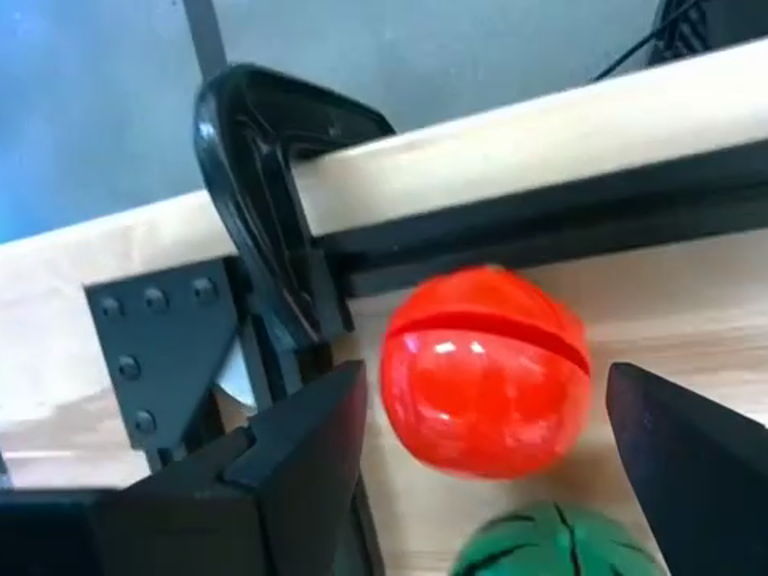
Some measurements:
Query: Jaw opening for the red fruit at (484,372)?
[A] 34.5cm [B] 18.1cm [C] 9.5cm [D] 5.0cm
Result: D
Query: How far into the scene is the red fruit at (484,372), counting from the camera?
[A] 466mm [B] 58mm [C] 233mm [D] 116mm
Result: D
